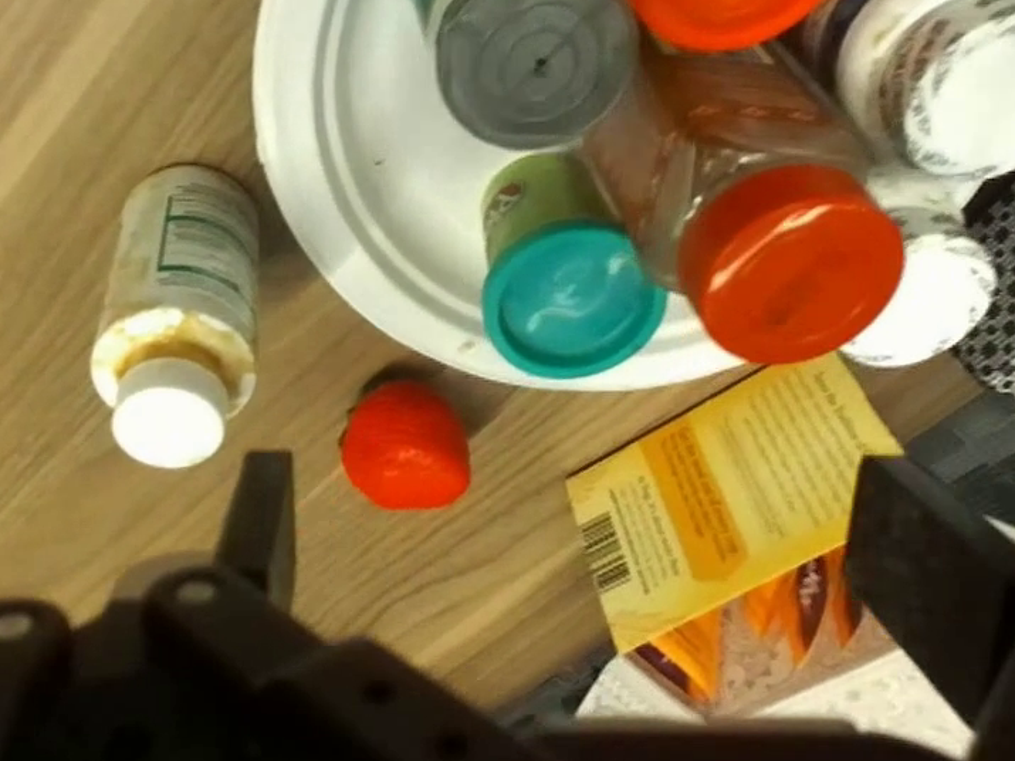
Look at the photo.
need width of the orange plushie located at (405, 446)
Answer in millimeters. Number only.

42

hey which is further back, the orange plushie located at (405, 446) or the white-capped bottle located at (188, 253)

orange plushie

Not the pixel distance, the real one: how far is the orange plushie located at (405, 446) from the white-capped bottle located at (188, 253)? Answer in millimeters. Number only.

106

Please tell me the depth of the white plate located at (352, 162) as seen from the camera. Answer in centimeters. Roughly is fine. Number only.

30

